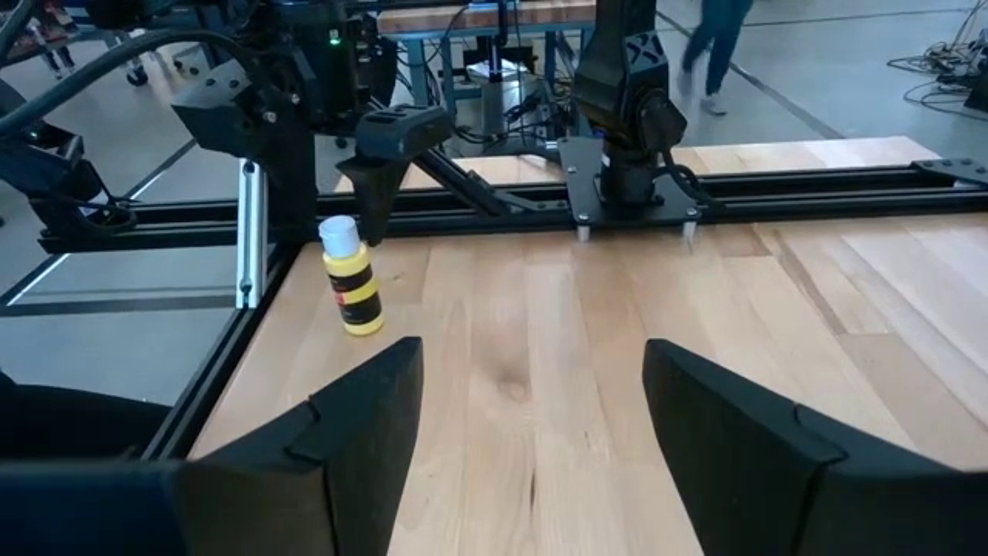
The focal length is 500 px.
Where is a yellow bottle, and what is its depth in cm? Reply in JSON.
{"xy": [345, 249], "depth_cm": 37.3}
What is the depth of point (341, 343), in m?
0.42
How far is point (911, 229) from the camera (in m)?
0.49
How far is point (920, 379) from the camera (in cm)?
34.8
